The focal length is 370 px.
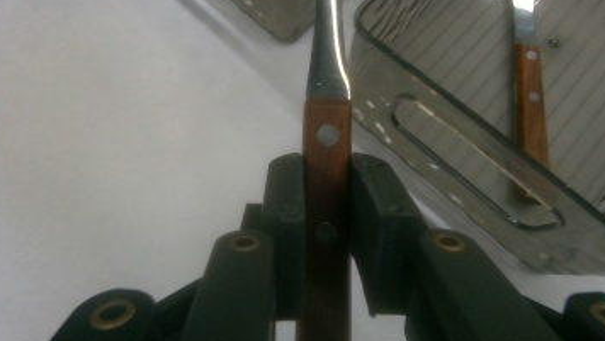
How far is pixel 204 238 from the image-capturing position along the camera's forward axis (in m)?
0.201

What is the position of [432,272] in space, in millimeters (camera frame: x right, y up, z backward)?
(22, -17, -63)

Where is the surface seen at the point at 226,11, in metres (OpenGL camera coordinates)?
(-0.050, 0.105, -0.237)

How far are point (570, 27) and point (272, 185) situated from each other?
0.262m

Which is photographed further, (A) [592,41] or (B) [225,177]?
(A) [592,41]

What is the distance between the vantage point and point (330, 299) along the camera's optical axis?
0.288 feet

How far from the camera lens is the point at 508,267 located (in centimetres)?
20.2

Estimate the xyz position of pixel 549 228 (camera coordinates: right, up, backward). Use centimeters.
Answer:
(10.5, -2.4, -15.9)

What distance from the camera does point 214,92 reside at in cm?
22.3

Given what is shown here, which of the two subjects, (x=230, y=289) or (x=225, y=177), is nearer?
(x=230, y=289)

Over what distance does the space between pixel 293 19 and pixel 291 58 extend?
0.085 feet

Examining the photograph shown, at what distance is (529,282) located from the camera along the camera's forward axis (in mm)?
201

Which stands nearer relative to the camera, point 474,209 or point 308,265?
point 308,265

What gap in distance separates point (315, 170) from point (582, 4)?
270 mm

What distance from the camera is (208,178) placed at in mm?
209

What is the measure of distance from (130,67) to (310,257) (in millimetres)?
194

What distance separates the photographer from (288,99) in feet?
0.733

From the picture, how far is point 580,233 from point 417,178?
0.268ft

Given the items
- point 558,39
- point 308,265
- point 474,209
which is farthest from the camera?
point 558,39

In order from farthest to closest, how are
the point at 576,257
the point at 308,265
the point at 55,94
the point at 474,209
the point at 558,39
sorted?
the point at 558,39
the point at 55,94
the point at 474,209
the point at 576,257
the point at 308,265

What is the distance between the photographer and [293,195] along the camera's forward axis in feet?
0.253

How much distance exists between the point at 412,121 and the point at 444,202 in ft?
0.167

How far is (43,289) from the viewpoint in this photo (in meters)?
0.191
